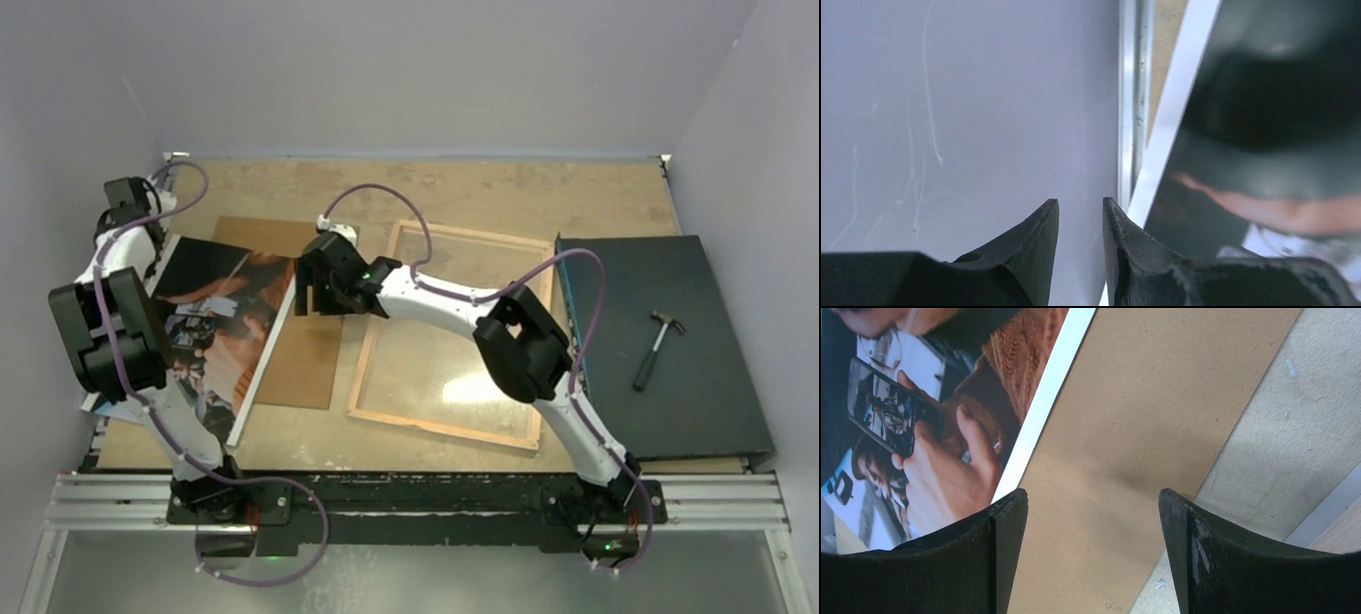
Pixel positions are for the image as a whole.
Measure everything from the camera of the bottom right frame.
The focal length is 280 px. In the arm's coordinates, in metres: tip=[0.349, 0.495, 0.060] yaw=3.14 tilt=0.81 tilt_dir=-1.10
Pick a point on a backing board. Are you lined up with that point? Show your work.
Backing board: pixel (1126, 423)
Spot straight below the gripper: (1117, 478)
Gap right in the picture ~ 0.007 m
Gap up in the picture ~ 0.036 m
Picture right, in the arm's axes = (cos(yaw), sin(yaw)) = (cos(3.14), sin(3.14)) = (-1.000, 0.002)
Picture up, in the arm's axes = (-sin(yaw), cos(yaw)) = (-0.002, -1.000)
Move = gap right * picture right + gap up * picture up = 0.007 * (-1.000, 0.002) + 0.036 * (-0.002, -1.000) = (-0.007, -0.036) m
New position = tip + move = (0.349, 0.495) + (-0.007, -0.036) = (0.342, 0.459) m
Distance to move = sqrt((-0.007)**2 + (-0.036)**2) = 0.037 m
Lined up (within 0.02 m)? 0.037 >= 0.02, so no
